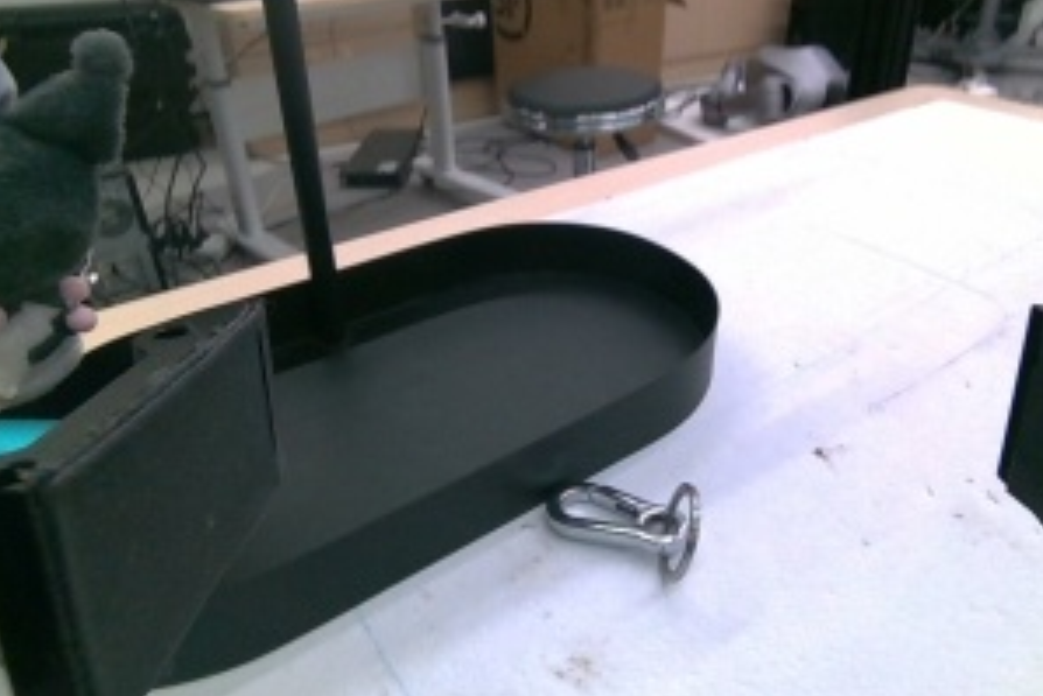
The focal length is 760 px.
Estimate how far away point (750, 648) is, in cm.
21.6
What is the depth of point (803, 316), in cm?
37.5
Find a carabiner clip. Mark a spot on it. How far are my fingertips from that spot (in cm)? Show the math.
Where the fingertips would meet: pixel (628, 340), depth: about 11.4 cm
Carabiner clip: pixel (659, 526), depth: about 25.3 cm
Ahead = object depth - fingertip depth = 25.3 - 11.4 = 13.9 cm
Right of the fingertips: about 2.2 cm
Down from the fingertips: about 7.1 cm
Distance = sqrt(ahead^2 + right^2 + down^2) = sqrt(13.9^2 + 2.2^2 + 7.1^2) = 15.8 cm
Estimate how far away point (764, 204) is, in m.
0.499
